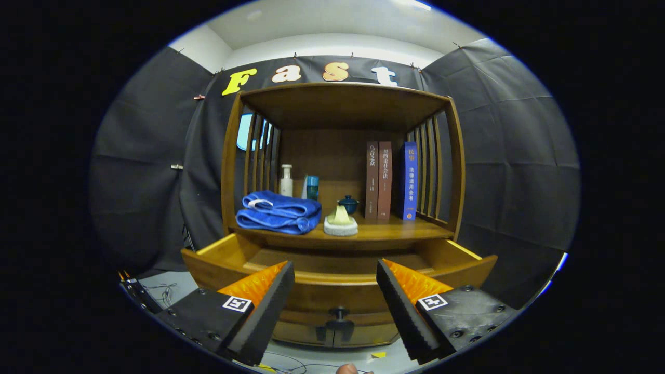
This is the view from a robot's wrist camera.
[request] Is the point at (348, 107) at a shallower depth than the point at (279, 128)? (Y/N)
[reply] Y.
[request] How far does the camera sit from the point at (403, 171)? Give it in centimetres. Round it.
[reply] It's 50 cm away.
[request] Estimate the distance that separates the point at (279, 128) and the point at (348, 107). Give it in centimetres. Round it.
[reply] ~33 cm
